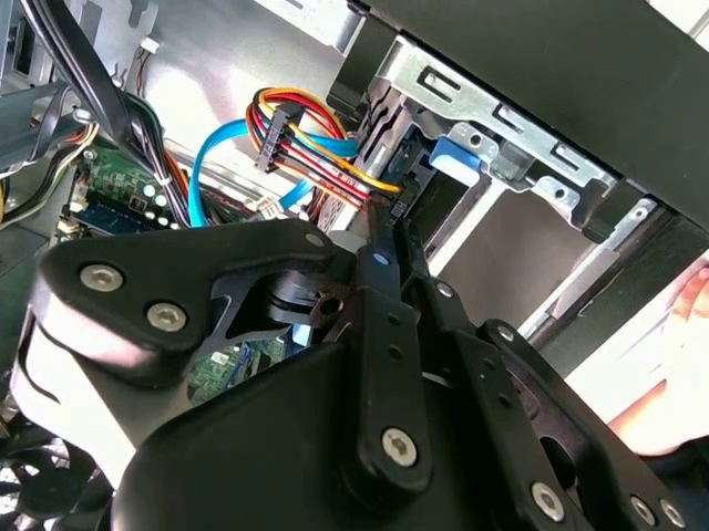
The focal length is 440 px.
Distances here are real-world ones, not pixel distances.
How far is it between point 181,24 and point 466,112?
0.726 ft

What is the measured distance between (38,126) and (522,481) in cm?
25.9

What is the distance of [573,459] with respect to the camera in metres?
0.092

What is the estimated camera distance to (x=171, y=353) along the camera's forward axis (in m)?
0.066

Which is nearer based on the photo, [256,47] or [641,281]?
[641,281]

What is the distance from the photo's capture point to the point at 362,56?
119 mm

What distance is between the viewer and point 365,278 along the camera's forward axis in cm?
11.1

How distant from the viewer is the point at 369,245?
0.424 feet

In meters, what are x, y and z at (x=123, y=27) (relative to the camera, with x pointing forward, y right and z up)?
(0.212, -0.112, 0.115)

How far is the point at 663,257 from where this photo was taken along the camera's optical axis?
143mm

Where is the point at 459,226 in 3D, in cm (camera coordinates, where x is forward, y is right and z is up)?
(16.1, 3.9, 1.3)

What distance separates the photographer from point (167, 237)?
0.087 m

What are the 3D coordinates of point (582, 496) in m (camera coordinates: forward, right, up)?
(0.085, 0.045, -0.046)

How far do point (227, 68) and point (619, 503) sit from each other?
29.0 centimetres

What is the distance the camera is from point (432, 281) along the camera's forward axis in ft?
0.415

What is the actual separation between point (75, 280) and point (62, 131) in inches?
9.25

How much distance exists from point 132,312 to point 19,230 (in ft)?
1.092

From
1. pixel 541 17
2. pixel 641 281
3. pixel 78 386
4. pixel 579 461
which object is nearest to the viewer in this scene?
pixel 78 386

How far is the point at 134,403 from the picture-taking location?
6.6 cm

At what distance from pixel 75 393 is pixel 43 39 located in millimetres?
151

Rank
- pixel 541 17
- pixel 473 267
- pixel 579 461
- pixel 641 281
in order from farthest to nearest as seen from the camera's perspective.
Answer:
pixel 473 267 > pixel 641 281 > pixel 541 17 > pixel 579 461

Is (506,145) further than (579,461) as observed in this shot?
Yes

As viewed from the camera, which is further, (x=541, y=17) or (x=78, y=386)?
(x=541, y=17)
